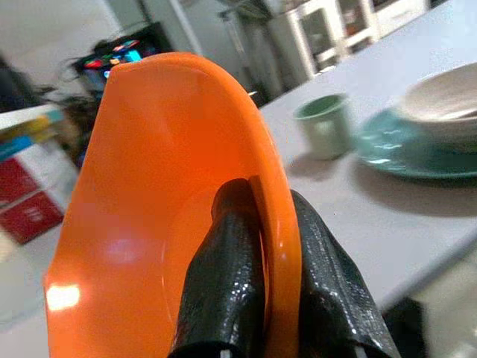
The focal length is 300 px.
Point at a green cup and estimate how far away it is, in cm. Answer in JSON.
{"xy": [323, 123], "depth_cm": 43.2}
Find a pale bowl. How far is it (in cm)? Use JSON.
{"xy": [443, 94], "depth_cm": 36.7}
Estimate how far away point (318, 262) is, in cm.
5.9
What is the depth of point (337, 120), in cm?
43.1
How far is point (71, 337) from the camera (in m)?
0.172
